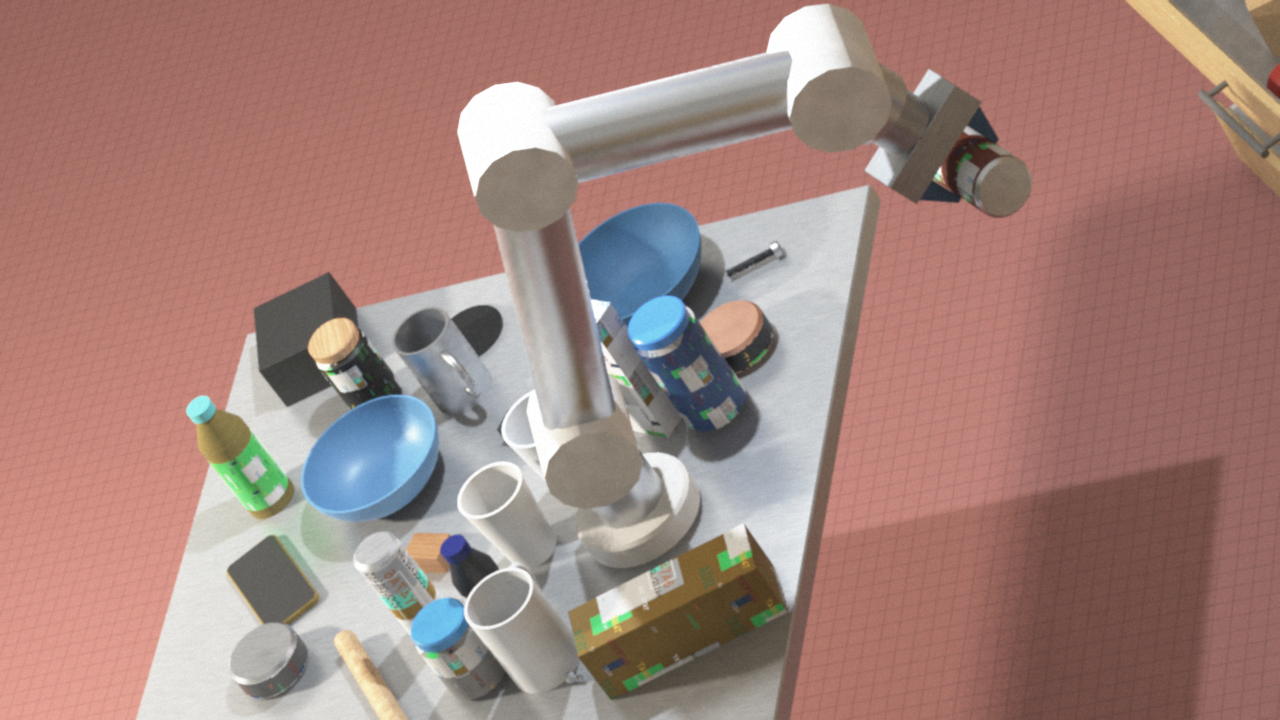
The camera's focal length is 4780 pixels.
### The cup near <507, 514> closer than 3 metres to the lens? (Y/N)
N

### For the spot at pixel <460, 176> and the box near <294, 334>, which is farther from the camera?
the spot at pixel <460, 176>

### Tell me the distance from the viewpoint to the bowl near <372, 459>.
~5.40 metres

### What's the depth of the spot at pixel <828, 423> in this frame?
~5.09 metres

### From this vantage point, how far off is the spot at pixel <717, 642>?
~4.93 metres

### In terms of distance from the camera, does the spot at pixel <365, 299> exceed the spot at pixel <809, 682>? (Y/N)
Y

